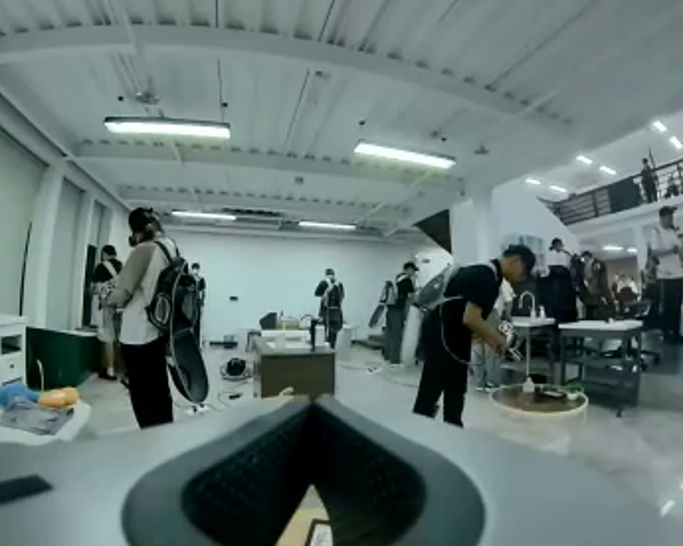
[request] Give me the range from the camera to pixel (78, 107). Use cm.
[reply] 211.5 centimetres
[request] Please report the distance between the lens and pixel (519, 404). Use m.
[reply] 1.610 metres
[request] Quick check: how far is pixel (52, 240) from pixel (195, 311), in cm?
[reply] 322.8 centimetres
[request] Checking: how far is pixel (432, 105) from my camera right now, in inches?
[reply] 101.8 inches
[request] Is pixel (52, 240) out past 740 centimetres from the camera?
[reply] no
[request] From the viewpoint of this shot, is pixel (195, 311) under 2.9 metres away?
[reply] yes
